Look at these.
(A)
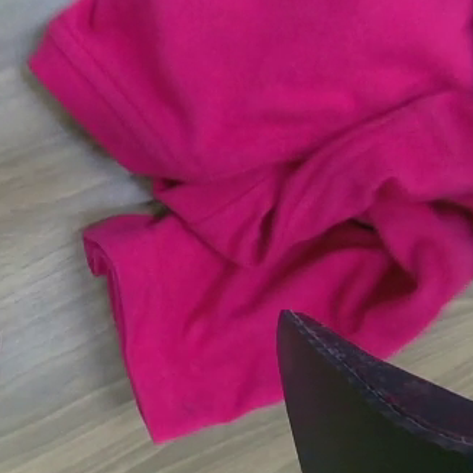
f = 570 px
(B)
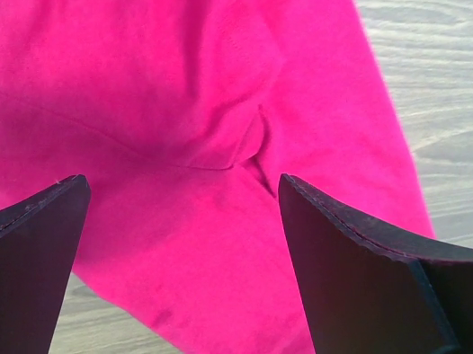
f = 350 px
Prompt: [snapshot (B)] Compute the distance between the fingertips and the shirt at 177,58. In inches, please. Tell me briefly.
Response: Looks like 2.6 inches.

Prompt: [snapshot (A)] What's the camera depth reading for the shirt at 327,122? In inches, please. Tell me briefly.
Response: Estimated at 8.2 inches.

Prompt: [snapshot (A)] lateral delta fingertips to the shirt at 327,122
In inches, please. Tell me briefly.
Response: Around 2.7 inches to the right.

